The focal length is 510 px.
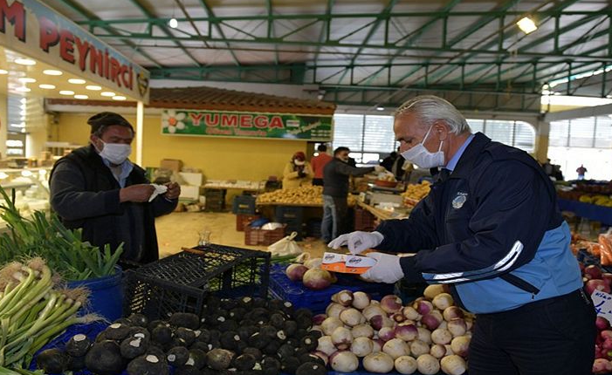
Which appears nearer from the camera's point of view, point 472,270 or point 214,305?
point 472,270

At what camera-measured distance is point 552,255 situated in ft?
6.91

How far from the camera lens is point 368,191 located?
9.98m

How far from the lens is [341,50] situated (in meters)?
17.2

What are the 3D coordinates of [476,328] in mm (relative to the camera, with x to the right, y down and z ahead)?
(831, 688, 2464)

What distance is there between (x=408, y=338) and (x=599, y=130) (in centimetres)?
2728

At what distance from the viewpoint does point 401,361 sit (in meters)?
2.72

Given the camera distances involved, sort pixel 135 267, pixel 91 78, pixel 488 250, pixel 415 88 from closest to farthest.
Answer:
pixel 488 250, pixel 135 267, pixel 91 78, pixel 415 88

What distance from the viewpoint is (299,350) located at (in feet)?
7.89

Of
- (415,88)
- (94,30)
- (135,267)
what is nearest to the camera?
(135,267)

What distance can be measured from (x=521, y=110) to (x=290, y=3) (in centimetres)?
1605

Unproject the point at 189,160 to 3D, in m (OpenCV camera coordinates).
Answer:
(-3.34, -0.76, 14.43)

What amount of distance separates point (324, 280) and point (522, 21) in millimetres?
6831

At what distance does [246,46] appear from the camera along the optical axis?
666 inches

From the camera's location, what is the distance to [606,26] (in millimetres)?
14278

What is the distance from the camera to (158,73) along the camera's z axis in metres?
20.9

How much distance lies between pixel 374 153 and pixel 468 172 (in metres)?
22.5

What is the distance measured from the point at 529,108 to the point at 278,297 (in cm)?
2410

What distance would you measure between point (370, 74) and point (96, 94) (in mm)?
13778

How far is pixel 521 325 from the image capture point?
6.95ft

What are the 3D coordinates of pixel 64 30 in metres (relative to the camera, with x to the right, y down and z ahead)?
(-2.93, -1.91, 6.15)

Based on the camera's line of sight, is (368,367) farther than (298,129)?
No

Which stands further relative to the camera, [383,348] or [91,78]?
[91,78]
